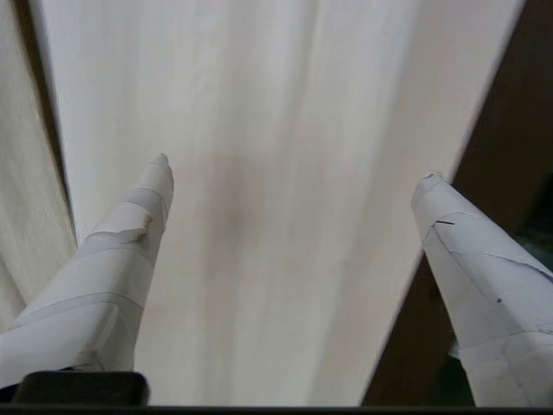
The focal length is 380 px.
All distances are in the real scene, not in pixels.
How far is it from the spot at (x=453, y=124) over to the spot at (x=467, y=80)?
~4.2 cm
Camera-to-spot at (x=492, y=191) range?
~48.4 cm
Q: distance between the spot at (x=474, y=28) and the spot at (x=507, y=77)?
~11.6 cm
